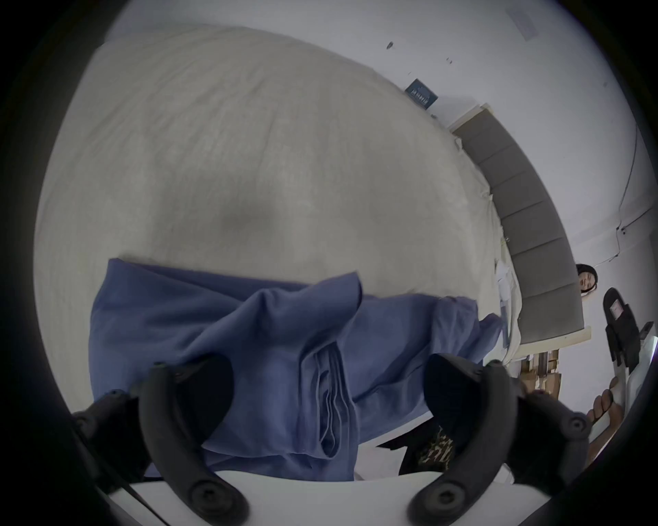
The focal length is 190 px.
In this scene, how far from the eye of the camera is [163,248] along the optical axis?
11.2cm

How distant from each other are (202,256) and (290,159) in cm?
13.9

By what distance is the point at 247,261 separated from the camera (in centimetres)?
14.6

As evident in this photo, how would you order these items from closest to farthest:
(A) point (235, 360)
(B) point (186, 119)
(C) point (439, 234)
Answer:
(A) point (235, 360) → (B) point (186, 119) → (C) point (439, 234)

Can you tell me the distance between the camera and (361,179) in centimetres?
24.0

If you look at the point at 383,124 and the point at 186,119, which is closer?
the point at 186,119

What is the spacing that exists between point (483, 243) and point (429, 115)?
2.507ft

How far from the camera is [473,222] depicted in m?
0.431

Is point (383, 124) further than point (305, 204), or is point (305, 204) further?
point (383, 124)

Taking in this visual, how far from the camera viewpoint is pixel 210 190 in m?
0.141

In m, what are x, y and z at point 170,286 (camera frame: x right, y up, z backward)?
(-0.110, -0.016, -0.104)

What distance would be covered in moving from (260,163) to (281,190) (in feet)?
0.127

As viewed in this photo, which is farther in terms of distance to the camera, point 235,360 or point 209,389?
point 235,360

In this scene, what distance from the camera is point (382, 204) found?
0.818ft

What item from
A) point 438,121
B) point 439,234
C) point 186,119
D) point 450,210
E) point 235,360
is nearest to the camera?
point 235,360

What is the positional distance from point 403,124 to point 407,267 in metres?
0.414

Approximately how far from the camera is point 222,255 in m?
0.137

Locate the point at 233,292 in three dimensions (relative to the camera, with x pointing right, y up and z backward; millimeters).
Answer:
(-72, -22, -133)

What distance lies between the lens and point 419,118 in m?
0.519

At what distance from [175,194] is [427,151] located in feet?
1.752

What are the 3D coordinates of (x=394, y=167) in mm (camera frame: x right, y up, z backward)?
(112, 165, -296)

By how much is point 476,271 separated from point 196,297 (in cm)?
50.6

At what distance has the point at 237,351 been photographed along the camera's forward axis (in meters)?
0.112
